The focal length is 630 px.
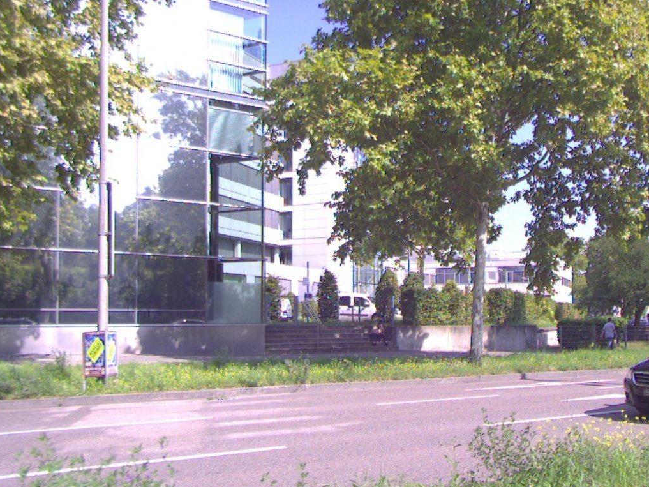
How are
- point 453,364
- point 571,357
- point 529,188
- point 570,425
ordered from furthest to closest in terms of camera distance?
1. point 529,188
2. point 571,357
3. point 453,364
4. point 570,425

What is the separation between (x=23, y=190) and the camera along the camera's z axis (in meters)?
14.9

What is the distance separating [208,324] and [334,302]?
21.9ft

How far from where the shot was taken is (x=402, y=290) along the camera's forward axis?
93.9 feet

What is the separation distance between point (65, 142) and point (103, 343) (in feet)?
16.3

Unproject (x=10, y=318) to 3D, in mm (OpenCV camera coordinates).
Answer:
(-10230, 2392, 21268)

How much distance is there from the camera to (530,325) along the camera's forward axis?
31544mm

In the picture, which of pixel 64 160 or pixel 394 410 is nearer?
pixel 394 410

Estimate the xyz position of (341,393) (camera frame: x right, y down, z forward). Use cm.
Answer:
(34, 281, 1207)

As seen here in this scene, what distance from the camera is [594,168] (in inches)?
801

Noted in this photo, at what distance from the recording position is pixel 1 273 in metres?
21.3

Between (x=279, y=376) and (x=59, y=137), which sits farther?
(x=59, y=137)

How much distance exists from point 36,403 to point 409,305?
64.2 feet

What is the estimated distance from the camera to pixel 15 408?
35.3 ft

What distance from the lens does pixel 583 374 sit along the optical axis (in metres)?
15.7

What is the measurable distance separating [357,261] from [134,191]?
2214 centimetres

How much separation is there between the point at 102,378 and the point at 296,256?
5783 centimetres

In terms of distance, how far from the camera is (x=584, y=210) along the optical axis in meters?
22.4

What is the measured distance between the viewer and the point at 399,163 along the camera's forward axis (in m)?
18.5

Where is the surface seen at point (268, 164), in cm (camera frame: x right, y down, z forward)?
(-162, -225, 1932)

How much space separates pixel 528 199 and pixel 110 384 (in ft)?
47.8

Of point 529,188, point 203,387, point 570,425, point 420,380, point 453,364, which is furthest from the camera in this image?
point 529,188
